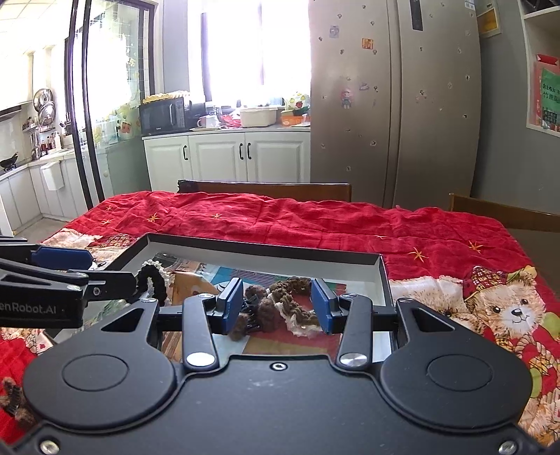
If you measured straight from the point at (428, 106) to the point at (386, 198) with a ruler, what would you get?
0.529 metres.
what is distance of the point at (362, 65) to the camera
1.017 metres.
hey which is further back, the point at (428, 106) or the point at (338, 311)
The point at (428, 106).
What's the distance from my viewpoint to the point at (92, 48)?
1.236 metres.
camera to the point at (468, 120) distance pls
0.986 metres.
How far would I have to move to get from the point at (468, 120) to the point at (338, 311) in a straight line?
1.396 metres.
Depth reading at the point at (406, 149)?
1.137 metres.
